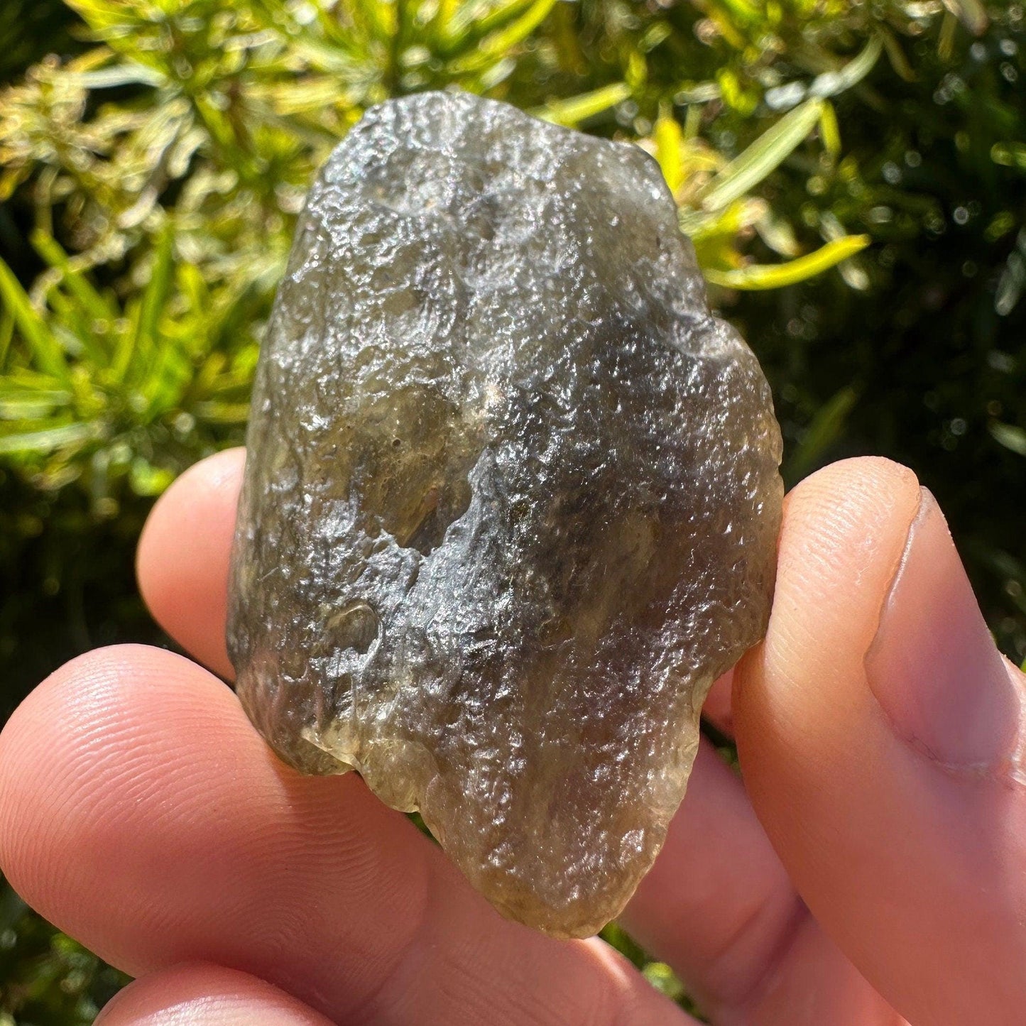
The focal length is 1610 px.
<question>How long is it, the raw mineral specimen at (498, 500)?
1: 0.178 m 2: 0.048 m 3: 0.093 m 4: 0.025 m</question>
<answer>2</answer>
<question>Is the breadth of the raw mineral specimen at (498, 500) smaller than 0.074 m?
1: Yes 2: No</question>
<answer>1</answer>
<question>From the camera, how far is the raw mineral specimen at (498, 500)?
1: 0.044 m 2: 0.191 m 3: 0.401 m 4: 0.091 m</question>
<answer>4</answer>
